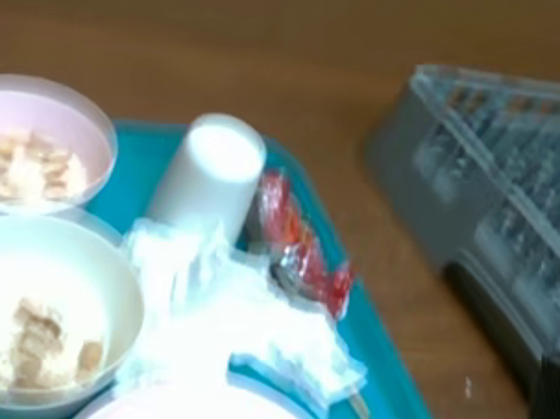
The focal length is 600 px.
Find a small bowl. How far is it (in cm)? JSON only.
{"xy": [58, 250], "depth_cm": 35.4}
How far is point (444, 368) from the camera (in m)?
0.452
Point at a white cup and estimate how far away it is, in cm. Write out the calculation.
Location: (202, 198)
Endpoints: (189, 231), (237, 119)
Size in pixels = √((237 - 189)² + (231 - 119)²) = 122 px
True size ≈ 8.5 cm
Distance from the camera = focal length · true size / size in pixels = 600 · 8.5 / 122 = 41.8 cm
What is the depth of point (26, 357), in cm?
32.2
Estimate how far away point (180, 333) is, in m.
0.371
